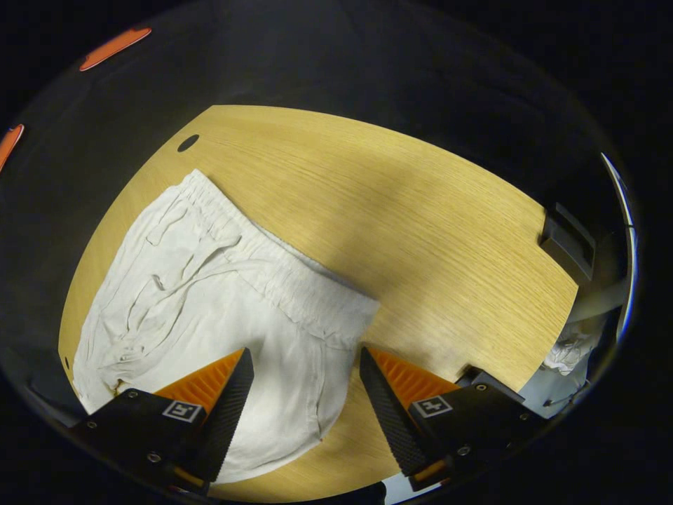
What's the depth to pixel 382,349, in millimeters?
Maybe 155 mm.

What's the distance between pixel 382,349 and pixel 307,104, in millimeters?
It comes to 684 mm.

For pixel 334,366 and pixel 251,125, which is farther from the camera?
Pixel 251,125 is the more distant one.

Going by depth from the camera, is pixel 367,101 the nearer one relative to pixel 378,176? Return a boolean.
False

